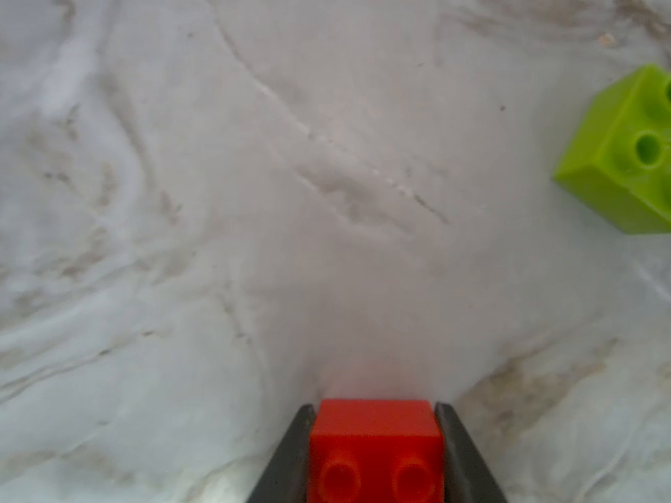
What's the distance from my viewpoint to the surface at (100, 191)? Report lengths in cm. Around 10.4 centimeters.
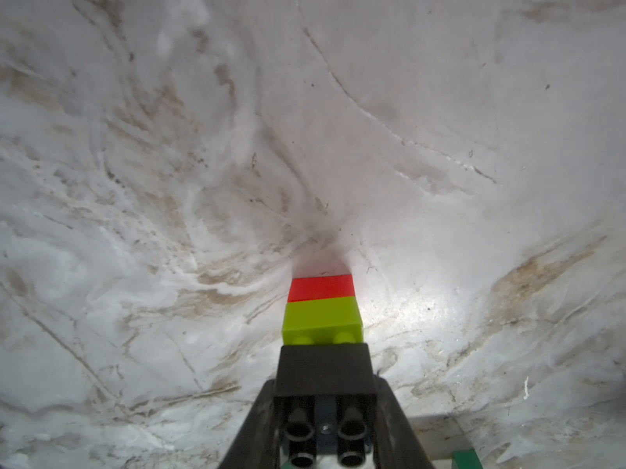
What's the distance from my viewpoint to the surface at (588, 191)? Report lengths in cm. Around 11.6 centimeters.
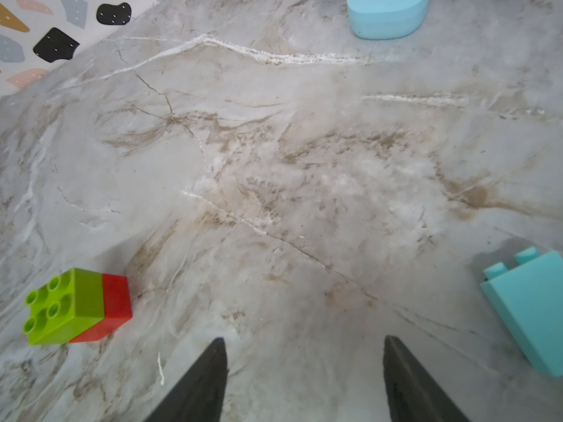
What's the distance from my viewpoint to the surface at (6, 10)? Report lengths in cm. Around 36.2 centimeters.
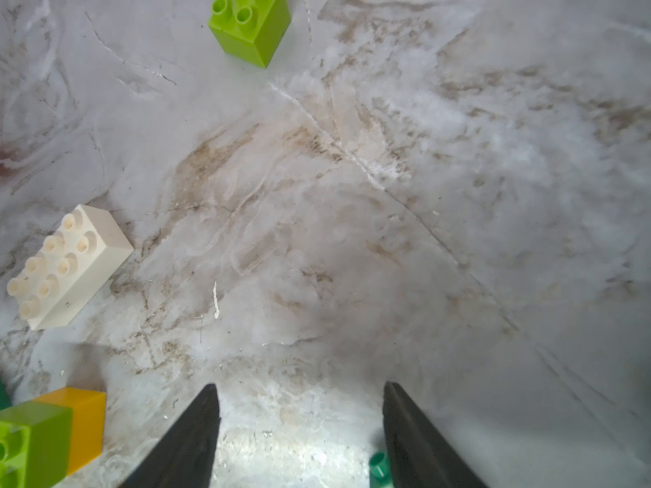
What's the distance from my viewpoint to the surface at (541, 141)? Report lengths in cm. Around 13.2 centimeters.
